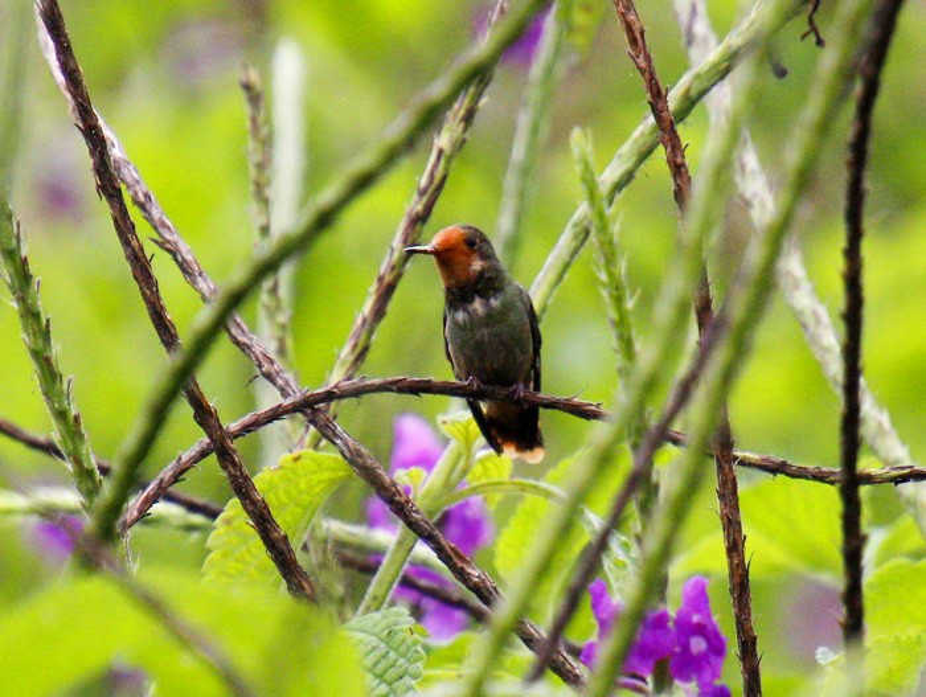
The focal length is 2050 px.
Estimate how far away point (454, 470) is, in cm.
60.0
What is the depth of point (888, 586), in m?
0.569
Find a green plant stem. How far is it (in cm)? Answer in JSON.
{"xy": [609, 269], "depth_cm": 51.0}
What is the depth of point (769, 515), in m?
0.653
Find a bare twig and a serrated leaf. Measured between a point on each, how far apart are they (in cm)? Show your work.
Bare twig: pixel (417, 585), depth: about 65.3 cm
Serrated leaf: pixel (533, 523), depth: about 63.7 cm
Offset in the image plane: about 4.2 cm
Depth offset = 65.3 - 63.7 = 1.6 cm
Total distance = sqrt(offset in the image plane^2 + depth offset^2) = sqrt(4.2^2 + 1.6^2) = 4.5 cm
